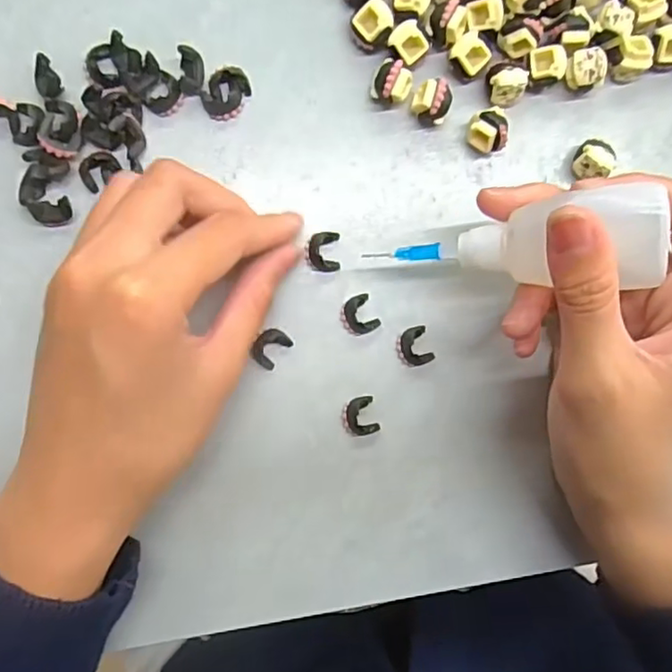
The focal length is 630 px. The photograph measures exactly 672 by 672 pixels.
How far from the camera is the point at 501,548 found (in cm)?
26.9

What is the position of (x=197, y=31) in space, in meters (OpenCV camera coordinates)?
(-0.056, -0.123, 0.253)

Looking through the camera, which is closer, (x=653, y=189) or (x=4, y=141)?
(x=653, y=189)

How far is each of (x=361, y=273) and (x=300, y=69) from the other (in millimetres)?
87

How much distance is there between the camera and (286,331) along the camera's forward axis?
0.850 feet

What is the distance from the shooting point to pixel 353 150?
0.854ft

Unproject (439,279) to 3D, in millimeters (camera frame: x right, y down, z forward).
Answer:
(43, -24, 262)

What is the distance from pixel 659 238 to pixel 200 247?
0.15 m

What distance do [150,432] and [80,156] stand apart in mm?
118

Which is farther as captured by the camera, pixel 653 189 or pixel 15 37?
pixel 15 37

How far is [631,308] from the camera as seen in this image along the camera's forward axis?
22.9 cm

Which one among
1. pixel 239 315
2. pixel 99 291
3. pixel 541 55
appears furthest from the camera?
pixel 541 55

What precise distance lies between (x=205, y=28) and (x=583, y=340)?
0.19 m

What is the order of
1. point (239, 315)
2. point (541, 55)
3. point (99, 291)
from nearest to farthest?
point (99, 291), point (239, 315), point (541, 55)

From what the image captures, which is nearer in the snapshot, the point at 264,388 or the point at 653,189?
the point at 653,189

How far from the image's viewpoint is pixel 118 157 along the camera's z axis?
25.0 cm

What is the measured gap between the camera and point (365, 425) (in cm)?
26.2

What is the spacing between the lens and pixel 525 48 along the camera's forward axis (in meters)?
0.25

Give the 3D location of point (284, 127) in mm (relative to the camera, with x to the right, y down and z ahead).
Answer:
(-21, -86, 258)

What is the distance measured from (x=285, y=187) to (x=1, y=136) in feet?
0.37

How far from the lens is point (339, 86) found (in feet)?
0.84

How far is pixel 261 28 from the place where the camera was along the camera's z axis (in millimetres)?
254

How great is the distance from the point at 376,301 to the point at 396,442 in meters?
0.06
